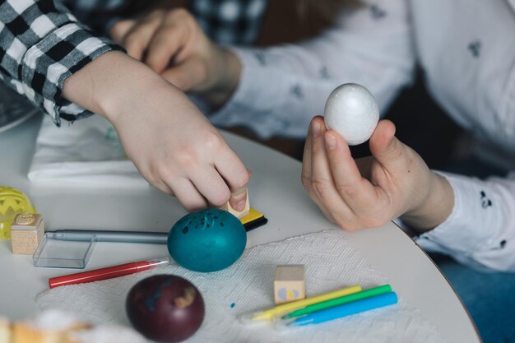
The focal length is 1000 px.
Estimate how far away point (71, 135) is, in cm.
89.7
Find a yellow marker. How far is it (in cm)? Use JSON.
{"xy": [303, 303], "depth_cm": 67.8}
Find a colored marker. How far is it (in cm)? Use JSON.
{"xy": [106, 272], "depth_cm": 71.2}
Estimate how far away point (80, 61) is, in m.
0.797
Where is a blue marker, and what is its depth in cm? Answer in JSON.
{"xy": [345, 309], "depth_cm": 67.3}
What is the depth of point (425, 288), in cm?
70.4
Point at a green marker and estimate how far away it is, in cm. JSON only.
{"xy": [339, 301], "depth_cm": 67.8}
